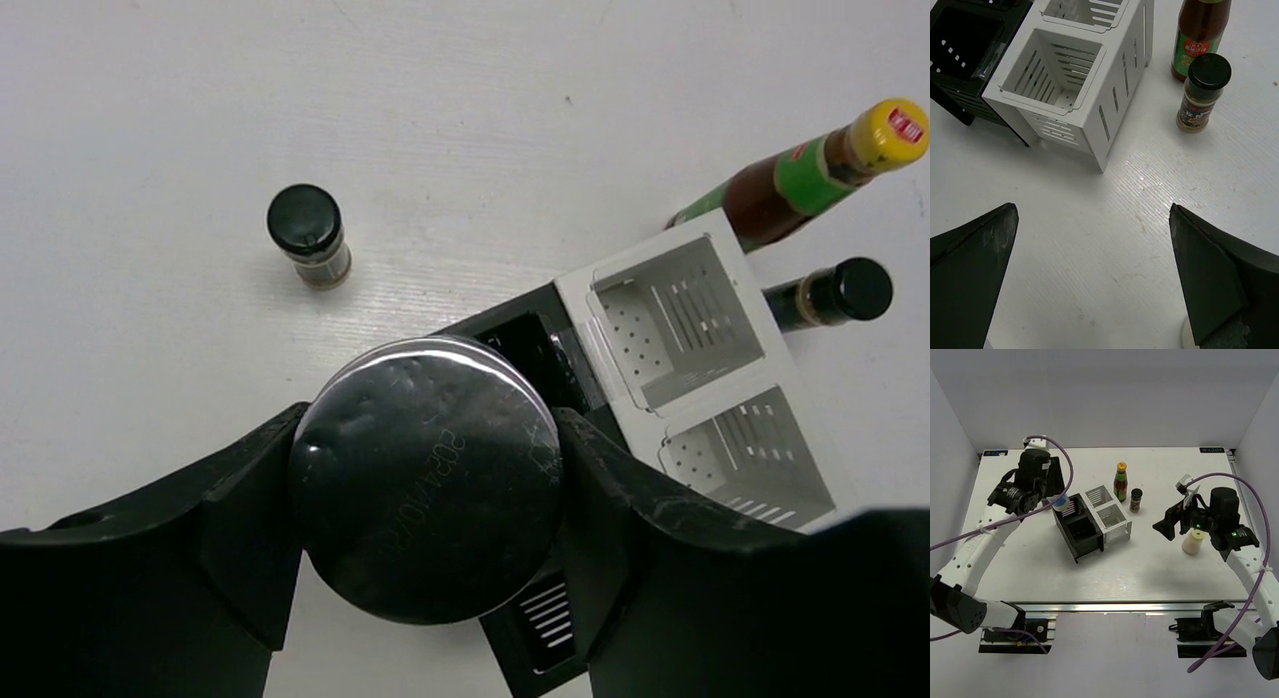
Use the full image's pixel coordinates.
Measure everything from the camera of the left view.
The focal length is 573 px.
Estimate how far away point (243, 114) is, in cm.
42.4
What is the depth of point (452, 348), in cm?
11.9
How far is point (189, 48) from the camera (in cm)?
42.4
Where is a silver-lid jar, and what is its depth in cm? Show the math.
Position in the image: (421, 502)
Edges: (404, 340), (448, 624)
Size in pixels = sqrt((448 - 404)^2 + (624 - 340)^2) = 287 px
Real size: about 6.0 cm
Depth = focal length * real size / size in pixels = 573 * 6.0 / 287 = 12.0 cm
